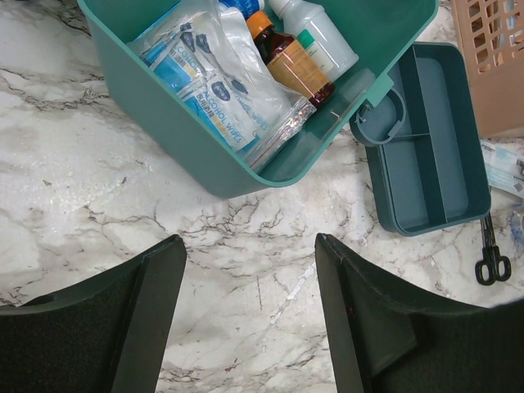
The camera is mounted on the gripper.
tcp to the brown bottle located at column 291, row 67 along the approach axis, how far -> 19 cm
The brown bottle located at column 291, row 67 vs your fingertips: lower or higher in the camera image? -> higher
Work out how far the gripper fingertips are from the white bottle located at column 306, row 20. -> 24 cm
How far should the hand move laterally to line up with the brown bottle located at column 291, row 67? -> right: 3 cm
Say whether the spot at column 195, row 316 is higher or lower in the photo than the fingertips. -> lower
